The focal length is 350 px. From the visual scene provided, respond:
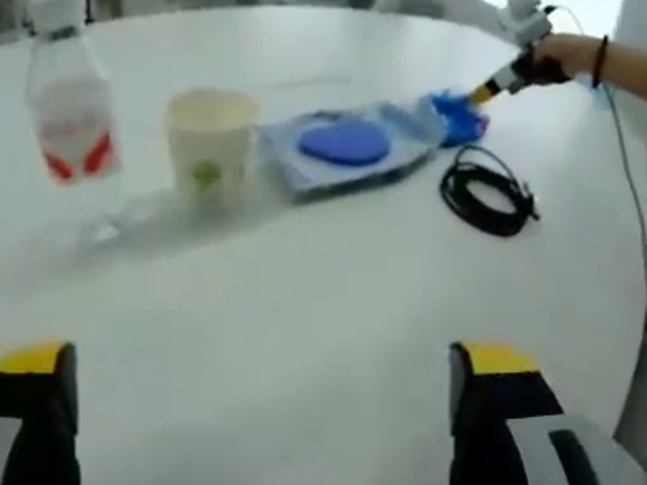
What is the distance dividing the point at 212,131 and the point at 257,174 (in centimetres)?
10.5

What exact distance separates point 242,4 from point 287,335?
271.0 cm

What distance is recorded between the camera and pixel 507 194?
14.52 inches

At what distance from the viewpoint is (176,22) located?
670mm

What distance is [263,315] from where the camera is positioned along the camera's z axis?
215 mm

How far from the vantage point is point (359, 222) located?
291 millimetres

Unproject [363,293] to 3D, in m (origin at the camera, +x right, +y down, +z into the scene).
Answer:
(0.028, 0.036, 0.242)

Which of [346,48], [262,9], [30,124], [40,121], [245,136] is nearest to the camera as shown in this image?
[40,121]

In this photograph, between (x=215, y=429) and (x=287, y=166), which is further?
(x=287, y=166)

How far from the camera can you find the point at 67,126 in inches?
5.84

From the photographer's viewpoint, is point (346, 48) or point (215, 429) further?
point (346, 48)

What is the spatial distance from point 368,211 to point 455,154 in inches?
7.40

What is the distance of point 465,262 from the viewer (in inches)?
11.17

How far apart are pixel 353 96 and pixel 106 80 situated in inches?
14.90

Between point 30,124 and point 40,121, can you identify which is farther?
point 30,124

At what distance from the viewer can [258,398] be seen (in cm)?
17.8

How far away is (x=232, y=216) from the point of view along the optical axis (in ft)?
0.875

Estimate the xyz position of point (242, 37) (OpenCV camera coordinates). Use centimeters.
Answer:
(-15.4, -41.8, 61.7)

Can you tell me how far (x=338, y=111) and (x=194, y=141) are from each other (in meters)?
0.241

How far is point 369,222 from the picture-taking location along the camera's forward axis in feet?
0.962

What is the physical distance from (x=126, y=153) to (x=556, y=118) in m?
0.891

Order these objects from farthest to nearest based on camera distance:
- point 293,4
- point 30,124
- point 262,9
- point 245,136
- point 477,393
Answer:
point 293,4
point 262,9
point 30,124
point 245,136
point 477,393

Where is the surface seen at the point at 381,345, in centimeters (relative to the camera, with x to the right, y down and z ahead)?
(3.8, 6.6, 21.7)
